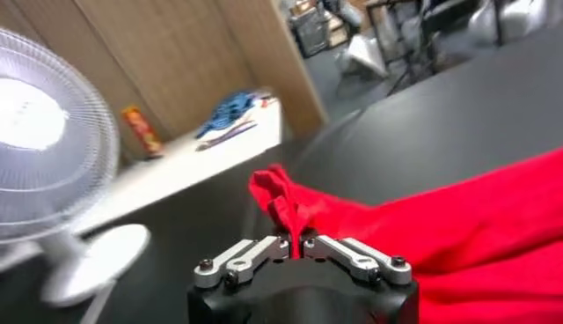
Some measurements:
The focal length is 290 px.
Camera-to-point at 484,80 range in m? Somewhere near 0.477 meters.
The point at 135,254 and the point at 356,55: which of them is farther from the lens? I'd go with the point at 356,55.
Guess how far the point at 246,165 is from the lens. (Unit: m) I'd estimate 0.644 meters.
